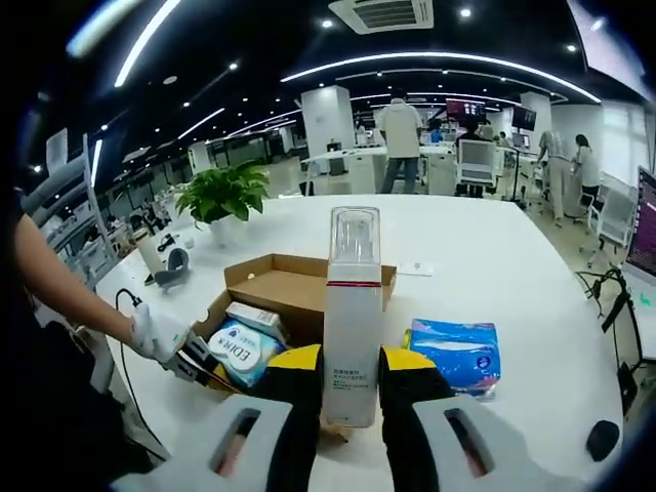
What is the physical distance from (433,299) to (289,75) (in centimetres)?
511.1

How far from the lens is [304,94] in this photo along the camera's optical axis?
4506 millimetres

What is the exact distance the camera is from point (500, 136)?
3.85 m

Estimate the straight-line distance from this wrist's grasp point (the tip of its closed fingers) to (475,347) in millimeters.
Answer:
203

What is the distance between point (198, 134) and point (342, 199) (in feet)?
20.65

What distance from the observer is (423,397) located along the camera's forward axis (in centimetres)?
6.2

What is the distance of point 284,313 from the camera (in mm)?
329

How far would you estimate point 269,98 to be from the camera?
4.34 meters

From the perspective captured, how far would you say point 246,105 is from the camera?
4254 millimetres

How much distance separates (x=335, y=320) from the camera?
0.331ft

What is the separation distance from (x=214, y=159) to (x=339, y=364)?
6.71 m

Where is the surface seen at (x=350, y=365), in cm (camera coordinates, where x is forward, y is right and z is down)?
(9.5, 0.2, 5.6)

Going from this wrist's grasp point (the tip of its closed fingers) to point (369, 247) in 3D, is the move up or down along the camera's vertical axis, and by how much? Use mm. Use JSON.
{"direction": "up", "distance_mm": 57}

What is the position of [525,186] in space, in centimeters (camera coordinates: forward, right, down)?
(259.9, 306.1, -109.7)

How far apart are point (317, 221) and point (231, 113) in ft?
19.19

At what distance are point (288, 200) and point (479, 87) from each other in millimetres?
6309

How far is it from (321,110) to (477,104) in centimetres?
384.1

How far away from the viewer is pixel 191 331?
25.1cm

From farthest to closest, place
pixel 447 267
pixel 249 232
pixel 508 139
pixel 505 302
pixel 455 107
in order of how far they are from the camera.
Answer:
1. pixel 508 139
2. pixel 455 107
3. pixel 249 232
4. pixel 447 267
5. pixel 505 302

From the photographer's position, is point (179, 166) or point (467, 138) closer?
point (467, 138)

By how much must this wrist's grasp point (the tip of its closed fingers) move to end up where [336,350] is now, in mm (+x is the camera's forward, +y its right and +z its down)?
(-31, -15, -7)

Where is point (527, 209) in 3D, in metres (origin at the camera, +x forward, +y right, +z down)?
(2.423, 2.826, -0.636)

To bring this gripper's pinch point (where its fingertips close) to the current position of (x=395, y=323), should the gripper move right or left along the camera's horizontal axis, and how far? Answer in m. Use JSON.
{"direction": "right", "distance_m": 0.079}

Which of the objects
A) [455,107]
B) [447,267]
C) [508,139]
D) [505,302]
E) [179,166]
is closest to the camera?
[505,302]

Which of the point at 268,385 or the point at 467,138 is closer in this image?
the point at 268,385

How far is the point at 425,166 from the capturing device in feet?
9.14

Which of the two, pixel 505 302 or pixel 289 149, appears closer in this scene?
pixel 505 302
